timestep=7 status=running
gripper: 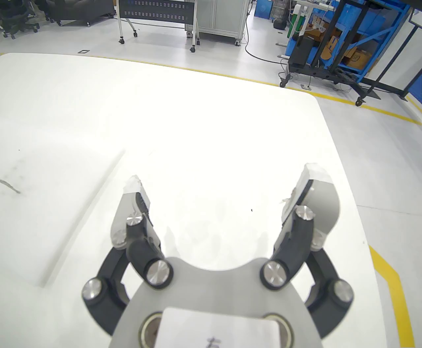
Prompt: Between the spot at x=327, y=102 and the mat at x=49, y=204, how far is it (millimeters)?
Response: about 2637 mm

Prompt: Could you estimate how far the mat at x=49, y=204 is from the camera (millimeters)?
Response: about 191 mm

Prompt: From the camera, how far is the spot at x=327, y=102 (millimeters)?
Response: about 2011 mm

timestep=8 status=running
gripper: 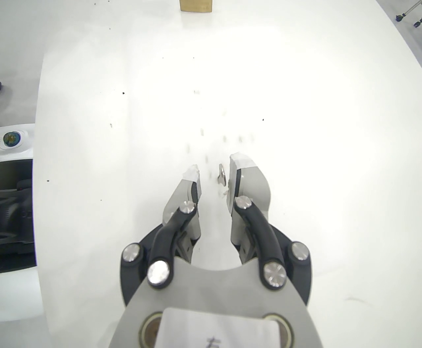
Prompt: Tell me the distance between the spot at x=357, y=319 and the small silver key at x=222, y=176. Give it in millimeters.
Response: about 194 mm

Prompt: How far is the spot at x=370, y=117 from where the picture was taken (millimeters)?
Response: about 187 mm

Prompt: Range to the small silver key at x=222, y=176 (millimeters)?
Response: about 154 mm

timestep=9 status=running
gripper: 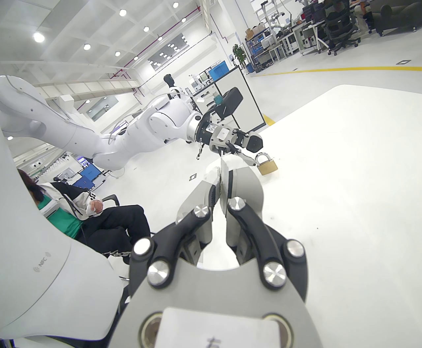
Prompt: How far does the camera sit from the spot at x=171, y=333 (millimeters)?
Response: about 44 mm

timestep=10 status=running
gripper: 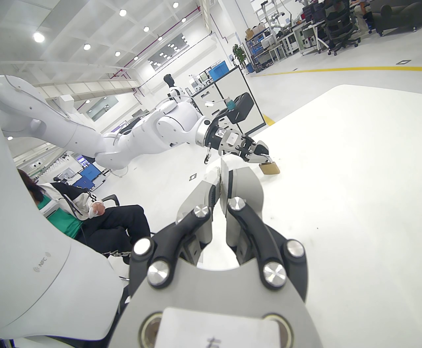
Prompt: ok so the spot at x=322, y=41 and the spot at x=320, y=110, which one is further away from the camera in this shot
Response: the spot at x=322, y=41

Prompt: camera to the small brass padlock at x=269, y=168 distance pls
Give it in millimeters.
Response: about 392 mm

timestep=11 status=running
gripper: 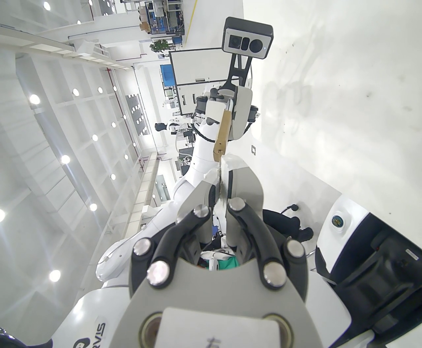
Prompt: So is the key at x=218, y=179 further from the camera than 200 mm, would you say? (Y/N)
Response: N

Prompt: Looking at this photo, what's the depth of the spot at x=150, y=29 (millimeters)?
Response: about 4114 mm

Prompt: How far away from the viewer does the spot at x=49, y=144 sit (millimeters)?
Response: about 3028 mm

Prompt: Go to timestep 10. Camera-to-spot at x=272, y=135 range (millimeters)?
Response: about 545 mm

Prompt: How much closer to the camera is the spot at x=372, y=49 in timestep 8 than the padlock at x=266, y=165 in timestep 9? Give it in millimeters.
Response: 177 mm

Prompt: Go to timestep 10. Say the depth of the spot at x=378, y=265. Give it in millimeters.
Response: about 167 mm

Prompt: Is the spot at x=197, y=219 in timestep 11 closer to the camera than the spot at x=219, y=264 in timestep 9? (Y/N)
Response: Y

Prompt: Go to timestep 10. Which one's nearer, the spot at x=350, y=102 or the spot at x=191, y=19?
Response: the spot at x=350, y=102

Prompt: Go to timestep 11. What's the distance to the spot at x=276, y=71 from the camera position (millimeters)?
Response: about 366 mm

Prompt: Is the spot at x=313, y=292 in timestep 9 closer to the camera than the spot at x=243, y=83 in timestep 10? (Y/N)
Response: Y

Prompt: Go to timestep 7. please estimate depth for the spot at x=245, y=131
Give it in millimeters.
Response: about 312 mm

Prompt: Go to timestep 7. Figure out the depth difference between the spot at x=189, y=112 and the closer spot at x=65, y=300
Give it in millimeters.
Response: about 182 mm

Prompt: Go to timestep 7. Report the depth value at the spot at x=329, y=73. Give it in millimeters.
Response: about 2254 mm

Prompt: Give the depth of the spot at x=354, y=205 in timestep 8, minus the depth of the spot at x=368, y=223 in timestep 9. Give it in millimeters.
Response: -45 mm

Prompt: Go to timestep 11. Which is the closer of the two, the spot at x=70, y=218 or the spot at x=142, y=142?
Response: the spot at x=70, y=218

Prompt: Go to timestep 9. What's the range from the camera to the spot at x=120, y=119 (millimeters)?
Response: about 5229 mm

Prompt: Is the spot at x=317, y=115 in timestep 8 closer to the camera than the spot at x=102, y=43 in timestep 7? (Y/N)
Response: Y

